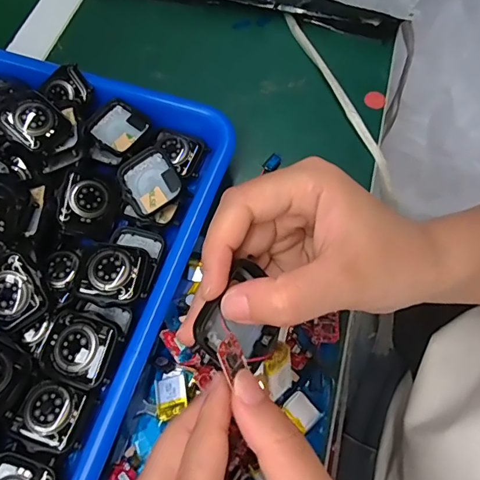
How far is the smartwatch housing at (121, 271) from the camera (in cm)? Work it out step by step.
Opposite edges: (79, 275), (153, 275)
Physical span ≈ 4.4 cm
Span in pixels = 153 - 79 = 74 px
Focal length ≈ 440 px
Distance from the camera = focal length * physical span / span in pixels = 440 * 4.4 / 74 = 26.2 cm
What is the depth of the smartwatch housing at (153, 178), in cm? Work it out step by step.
Opposite edges: (133, 156), (165, 206)
Physical span ≈ 4.0 cm
Span in pixels = sqrt((165 - 133)^2 + (206 - 156)^2) = 59 px
Distance from the camera = focal length * physical span / span in pixels = 440 * 4.0 / 59 = 29.8 cm
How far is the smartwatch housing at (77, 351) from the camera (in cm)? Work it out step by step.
Opposite edges: (95, 317), (70, 385)
Physical span ≈ 4.0 cm
Span in pixels = sqrt((95 - 70)^2 + (385 - 317)^2) = 72 px
Distance from the camera = focal length * physical span / span in pixels = 440 * 4.0 / 72 = 24.4 cm
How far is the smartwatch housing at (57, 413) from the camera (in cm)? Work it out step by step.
Opposite edges: (68, 384), (33, 451)
Physical span ≈ 4.0 cm
Span in pixels = sqrt((68 - 33)^2 + (451 - 384)^2) = 76 px
Distance from the camera = focal length * physical span / span in pixels = 440 * 4.0 / 76 = 23.2 cm
